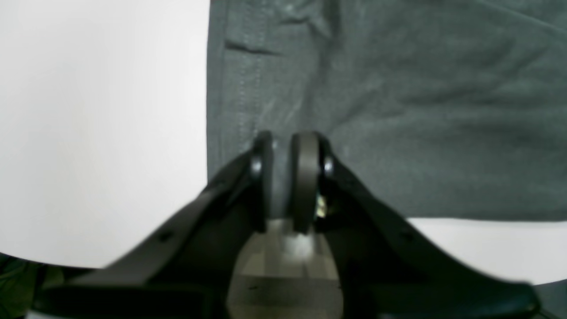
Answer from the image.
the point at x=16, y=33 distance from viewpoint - 12.8 cm
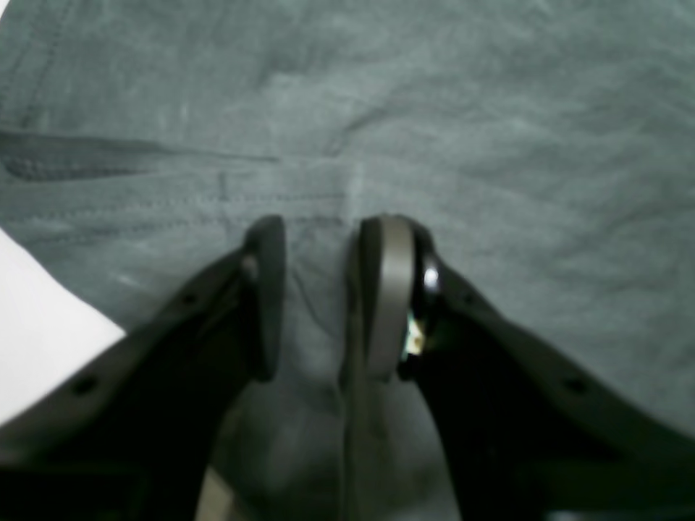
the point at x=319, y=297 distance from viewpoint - 13.3 cm
